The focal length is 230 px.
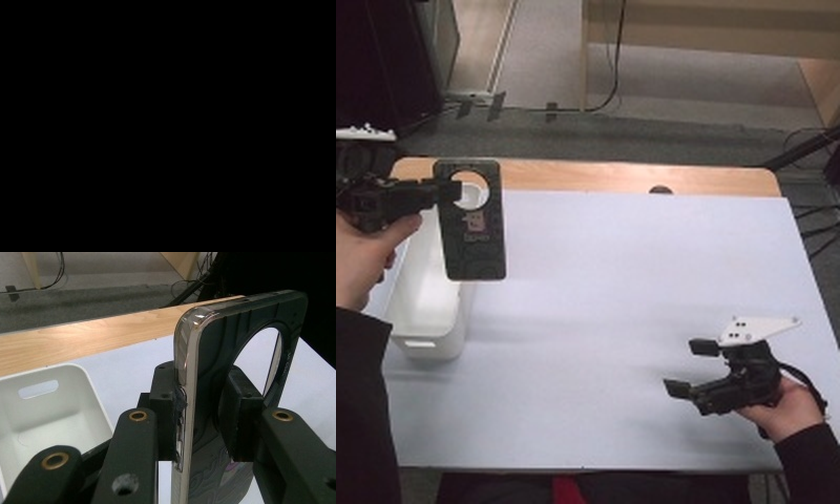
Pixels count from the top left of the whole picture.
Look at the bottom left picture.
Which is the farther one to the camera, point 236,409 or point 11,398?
point 11,398

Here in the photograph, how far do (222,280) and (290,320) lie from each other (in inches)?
64.74

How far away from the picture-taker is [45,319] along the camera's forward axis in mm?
1313

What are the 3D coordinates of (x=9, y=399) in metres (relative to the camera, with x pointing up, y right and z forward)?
(-0.023, -0.168, 0.243)

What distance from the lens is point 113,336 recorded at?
18.15 inches

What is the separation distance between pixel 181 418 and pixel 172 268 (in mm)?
2218

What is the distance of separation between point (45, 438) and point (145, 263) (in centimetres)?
201.0

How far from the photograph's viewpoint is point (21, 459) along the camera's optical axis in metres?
0.27

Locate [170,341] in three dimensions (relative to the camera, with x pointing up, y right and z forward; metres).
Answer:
(0.074, 0.006, 0.465)

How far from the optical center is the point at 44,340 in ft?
1.33

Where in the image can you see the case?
[244,352]

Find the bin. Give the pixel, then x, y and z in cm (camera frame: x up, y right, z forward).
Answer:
[3,409], at (-3.4, -17.5, 24.4)

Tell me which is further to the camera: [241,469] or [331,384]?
[331,384]

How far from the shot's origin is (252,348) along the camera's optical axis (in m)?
0.52

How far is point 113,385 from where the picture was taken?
37.0 cm

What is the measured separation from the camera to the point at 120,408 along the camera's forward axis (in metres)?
0.35

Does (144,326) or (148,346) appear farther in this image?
(144,326)

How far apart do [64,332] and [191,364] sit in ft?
1.37

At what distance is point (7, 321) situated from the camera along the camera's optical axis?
1.24 m
